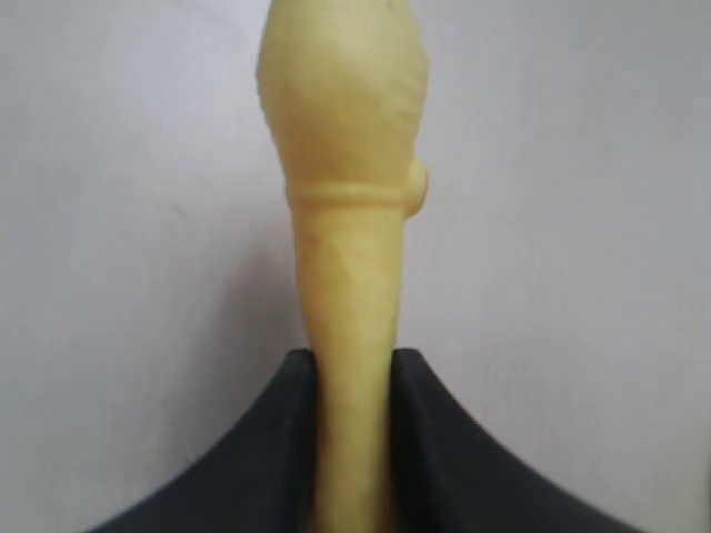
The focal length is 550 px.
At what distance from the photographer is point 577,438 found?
0.692 ft

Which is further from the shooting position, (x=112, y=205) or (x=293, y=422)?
(x=112, y=205)

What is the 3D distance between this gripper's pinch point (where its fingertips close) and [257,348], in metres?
0.071

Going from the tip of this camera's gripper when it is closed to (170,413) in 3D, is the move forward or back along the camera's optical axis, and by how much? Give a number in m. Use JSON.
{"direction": "forward", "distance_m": 0.051}

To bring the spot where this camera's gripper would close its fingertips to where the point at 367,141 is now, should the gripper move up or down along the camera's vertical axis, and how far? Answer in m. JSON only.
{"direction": "up", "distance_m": 0.051}

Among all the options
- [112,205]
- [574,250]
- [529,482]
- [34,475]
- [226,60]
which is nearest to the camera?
[529,482]

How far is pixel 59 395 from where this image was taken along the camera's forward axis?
0.163 meters

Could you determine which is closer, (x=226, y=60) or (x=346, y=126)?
(x=346, y=126)

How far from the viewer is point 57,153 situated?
17.7 cm

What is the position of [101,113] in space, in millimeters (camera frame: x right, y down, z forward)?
(-84, -43, 184)

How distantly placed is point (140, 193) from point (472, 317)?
12.8 cm

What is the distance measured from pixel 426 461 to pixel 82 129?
15.9cm

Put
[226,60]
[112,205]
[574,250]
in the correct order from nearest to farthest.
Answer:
[112,205]
[226,60]
[574,250]

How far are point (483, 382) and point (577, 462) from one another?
0.047 metres

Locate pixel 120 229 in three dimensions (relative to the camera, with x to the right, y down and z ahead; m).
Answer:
(-0.075, -0.005, 0.178)

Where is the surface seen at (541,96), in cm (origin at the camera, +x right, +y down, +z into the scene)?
(8.4, -6.6, 24.5)

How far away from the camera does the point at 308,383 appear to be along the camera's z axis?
0.323 feet

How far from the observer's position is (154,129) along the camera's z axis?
0.618ft

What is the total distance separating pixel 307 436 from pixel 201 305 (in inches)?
3.96

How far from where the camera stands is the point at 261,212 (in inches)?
7.63

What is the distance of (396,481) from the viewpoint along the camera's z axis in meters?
0.100

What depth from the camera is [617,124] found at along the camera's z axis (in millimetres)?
255

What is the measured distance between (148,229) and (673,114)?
0.247 meters

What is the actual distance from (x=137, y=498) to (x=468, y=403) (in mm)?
114

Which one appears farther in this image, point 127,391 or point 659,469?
point 659,469

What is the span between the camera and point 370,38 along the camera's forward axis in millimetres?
101

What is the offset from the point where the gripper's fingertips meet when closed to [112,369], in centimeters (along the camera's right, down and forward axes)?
(-7.3, 0.7, 4.9)
